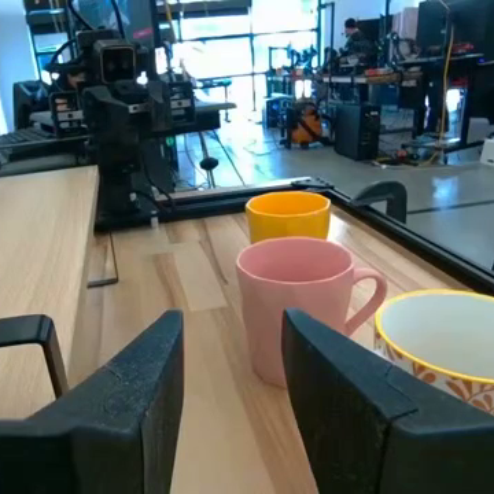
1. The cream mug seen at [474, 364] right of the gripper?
yes
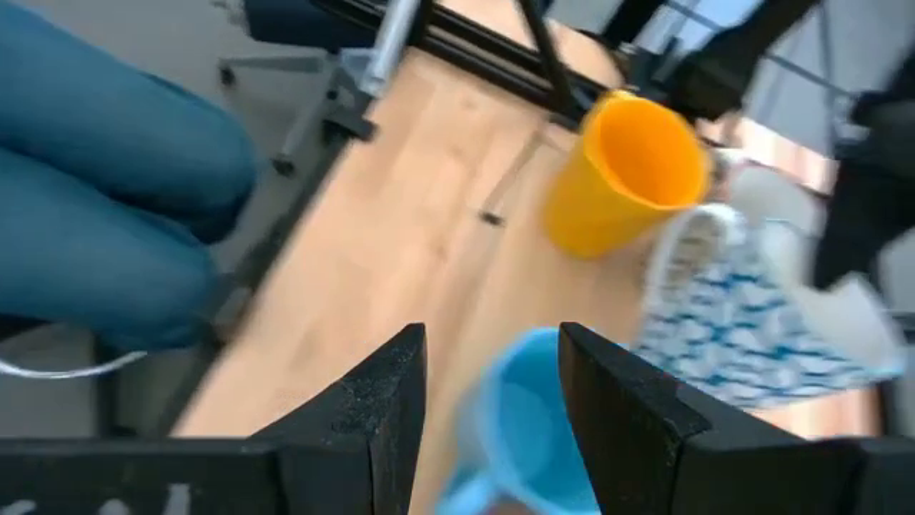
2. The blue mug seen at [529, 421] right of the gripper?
yes
